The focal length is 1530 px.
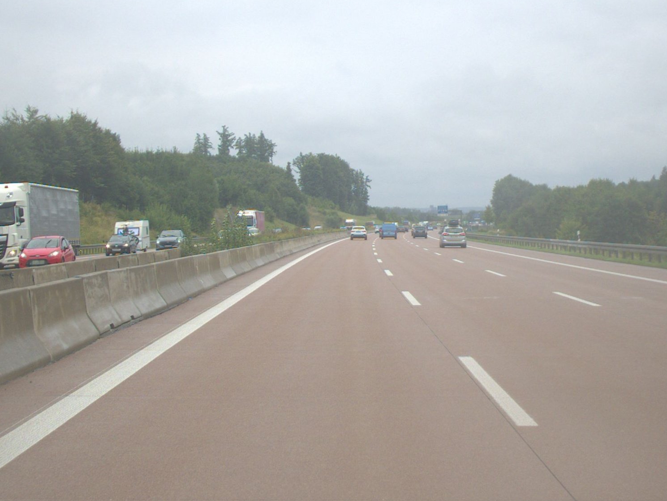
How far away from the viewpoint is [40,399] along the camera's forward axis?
13.2 metres

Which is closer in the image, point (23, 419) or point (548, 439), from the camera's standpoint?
point (548, 439)

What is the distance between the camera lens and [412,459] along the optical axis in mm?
9964

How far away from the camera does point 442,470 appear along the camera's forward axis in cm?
941

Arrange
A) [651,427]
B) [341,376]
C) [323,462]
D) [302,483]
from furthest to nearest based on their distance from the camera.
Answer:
1. [341,376]
2. [651,427]
3. [323,462]
4. [302,483]

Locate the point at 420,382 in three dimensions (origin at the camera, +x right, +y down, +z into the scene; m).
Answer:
(0.84, 1.26, 14.72)

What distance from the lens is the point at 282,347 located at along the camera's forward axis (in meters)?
18.7

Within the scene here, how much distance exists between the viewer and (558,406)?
12.9 m

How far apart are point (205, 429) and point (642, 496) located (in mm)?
3877

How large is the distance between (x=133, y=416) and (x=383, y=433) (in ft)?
6.97

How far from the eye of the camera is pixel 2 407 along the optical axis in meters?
12.7

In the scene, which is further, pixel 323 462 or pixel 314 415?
pixel 314 415

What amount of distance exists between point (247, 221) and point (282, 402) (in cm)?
4508

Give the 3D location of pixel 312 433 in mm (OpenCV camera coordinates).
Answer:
(-150, 1314, 11106)

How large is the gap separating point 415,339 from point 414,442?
9.29 m

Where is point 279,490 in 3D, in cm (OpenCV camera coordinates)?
(-31, 136, 876)

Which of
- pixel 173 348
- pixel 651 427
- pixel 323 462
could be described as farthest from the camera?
pixel 173 348

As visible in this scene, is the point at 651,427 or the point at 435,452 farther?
the point at 651,427

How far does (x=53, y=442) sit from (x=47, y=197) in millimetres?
64384

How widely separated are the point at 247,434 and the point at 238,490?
226cm

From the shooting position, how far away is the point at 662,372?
52.2ft

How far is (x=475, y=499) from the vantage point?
8.49 meters

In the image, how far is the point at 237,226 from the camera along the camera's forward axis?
5773 centimetres
